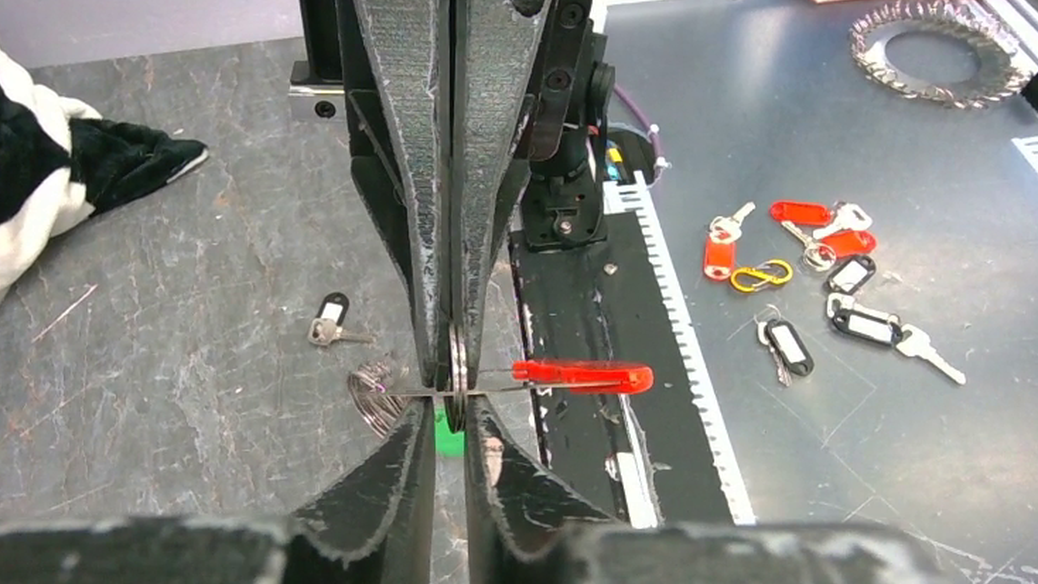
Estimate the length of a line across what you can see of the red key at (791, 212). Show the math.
True size: about 5.1 cm
Endpoints: (769, 211), (831, 215)
Size in pixels = sqrt((831 - 769)^2 + (215 - 211)^2) = 62 px
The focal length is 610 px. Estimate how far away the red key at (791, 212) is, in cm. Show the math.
Distance from the camera = focal length * true size / size in pixels = 610 * 5.1 / 62 = 50.2 cm
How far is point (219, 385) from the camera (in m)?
0.479
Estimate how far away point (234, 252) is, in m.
0.550
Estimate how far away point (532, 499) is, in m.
0.085
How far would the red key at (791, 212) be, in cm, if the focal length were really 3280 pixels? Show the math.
Distance from the camera = focal length * true size / size in pixels = 3280 * 5.1 / 62 = 269.8 cm
